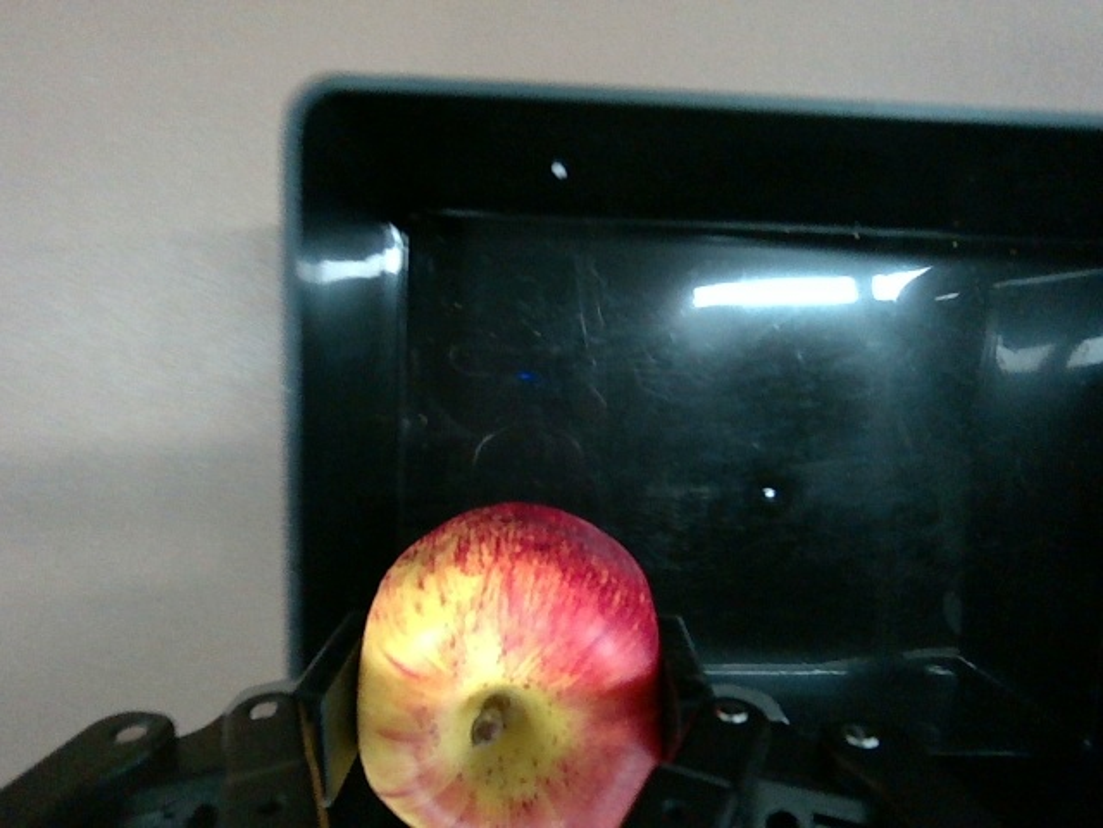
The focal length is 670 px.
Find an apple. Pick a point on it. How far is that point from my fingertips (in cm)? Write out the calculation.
Where the fingertips would meet: at (515, 674), depth ~ 16.4 cm
Apple: at (512, 659), depth ~ 12.7 cm
Ahead = object depth - fingertip depth = 12.7 - 16.4 = -3.7 cm
Right of the fingertips ~ 0.2 cm
Down from the fingertips ~ -1.7 cm
Total distance = sqrt(ahead**2 + right**2 + down**2) = sqrt((-3.7)**2 + 0.2**2 + (-1.7)**2) = 4.1 cm
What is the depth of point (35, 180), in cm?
25.4
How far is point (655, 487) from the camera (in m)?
0.270
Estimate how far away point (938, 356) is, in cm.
26.9
